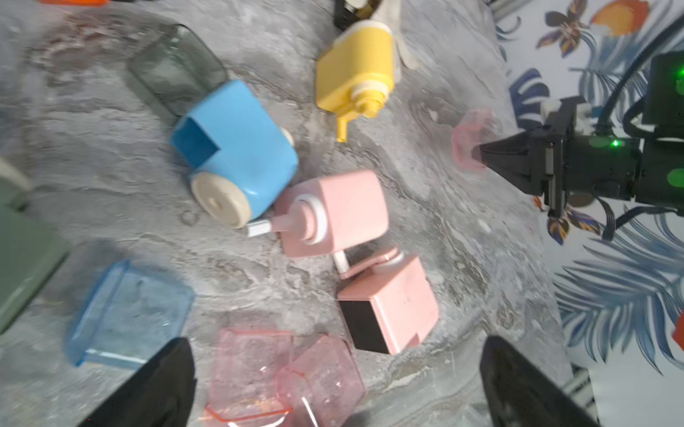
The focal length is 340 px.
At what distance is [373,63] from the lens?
294mm

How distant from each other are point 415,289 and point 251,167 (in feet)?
0.60

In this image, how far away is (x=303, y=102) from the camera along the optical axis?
0.34 metres

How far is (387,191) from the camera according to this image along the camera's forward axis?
397mm

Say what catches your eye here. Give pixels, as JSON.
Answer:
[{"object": "smoky clear tray", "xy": [175, 71]}]

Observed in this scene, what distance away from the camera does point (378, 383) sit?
347 mm

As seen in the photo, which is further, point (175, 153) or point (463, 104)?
point (463, 104)

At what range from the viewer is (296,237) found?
0.828 ft

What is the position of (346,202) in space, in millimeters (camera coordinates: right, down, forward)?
(3, -9, 251)

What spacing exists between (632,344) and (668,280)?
4.60 inches

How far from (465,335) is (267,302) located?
10.96 inches

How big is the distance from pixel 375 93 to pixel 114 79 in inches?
8.15

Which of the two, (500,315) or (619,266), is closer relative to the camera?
(500,315)

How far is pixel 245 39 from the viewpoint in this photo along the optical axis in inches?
11.96

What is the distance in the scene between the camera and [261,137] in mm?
237

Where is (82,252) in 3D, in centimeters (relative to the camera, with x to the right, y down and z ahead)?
(-16.1, 2.2, 21.1)

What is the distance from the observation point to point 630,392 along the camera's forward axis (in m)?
0.60

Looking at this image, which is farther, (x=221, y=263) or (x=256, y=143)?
(x=221, y=263)
